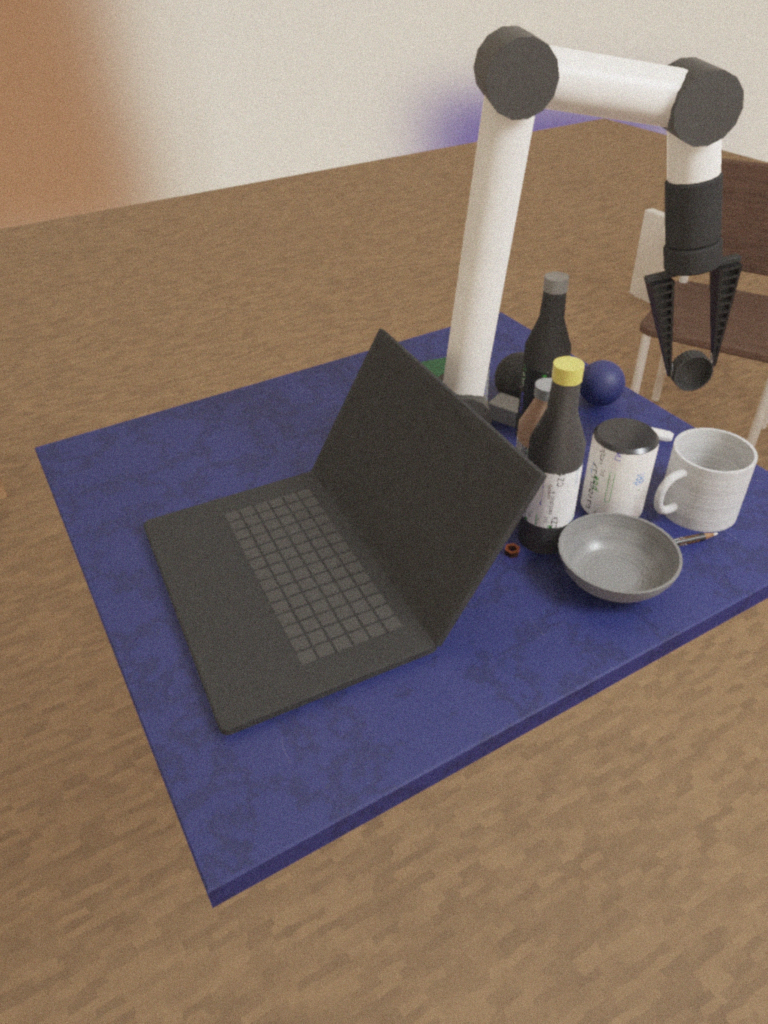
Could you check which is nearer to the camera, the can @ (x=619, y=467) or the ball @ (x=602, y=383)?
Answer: The can.
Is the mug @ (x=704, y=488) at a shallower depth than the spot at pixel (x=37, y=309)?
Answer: Yes.
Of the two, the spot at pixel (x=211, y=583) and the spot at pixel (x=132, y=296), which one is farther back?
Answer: The spot at pixel (x=132, y=296).
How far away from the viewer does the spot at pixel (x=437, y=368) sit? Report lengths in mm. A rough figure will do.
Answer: 1141 millimetres.
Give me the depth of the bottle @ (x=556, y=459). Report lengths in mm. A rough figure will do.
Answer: 791 millimetres.
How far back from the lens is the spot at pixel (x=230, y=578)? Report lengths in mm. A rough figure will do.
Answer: 840 millimetres.
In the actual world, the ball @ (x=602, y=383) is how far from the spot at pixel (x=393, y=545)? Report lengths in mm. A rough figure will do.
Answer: 445 millimetres.
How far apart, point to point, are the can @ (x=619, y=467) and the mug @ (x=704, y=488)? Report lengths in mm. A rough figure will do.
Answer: 102 millimetres.
